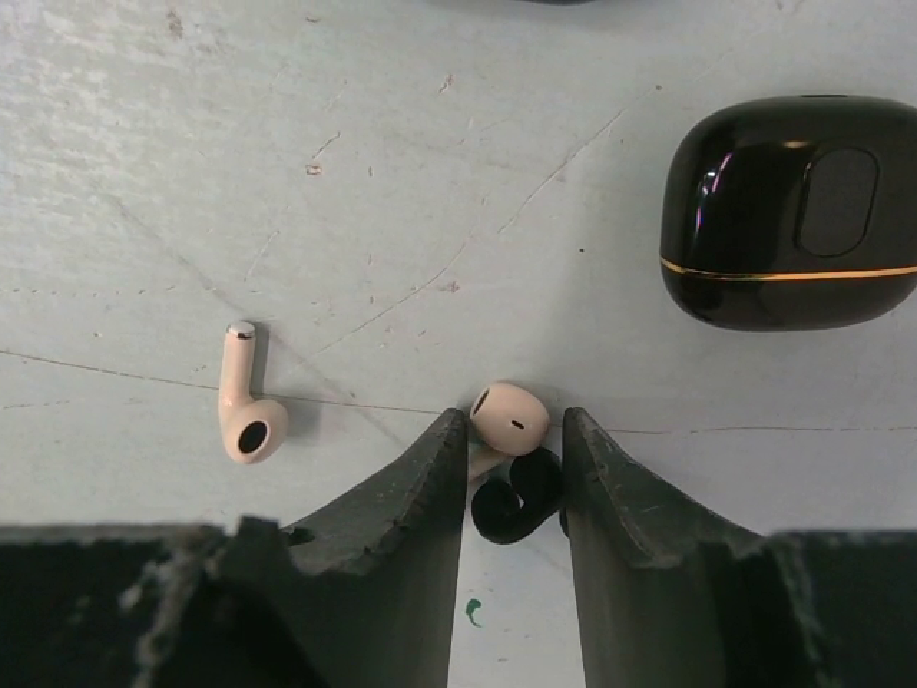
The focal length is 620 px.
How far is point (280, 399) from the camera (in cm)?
14.5
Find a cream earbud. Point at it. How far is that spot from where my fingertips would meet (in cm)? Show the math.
Where the fingertips would meet: at (510, 419), depth ≈ 14.9 cm
Cream earbud: at (252, 419), depth ≈ 13.3 cm
Ahead = object depth - fingertip depth = 13.3 - 14.9 = -1.6 cm
Right of the fingertips ≈ -5.6 cm
Down from the fingertips ≈ -0.2 cm
Straight-line distance = √(ahead² + right² + down²) = √((-1.6)² + (-5.6)² + (-0.2)²) = 5.8 cm
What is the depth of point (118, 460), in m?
0.149
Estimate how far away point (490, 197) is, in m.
0.126
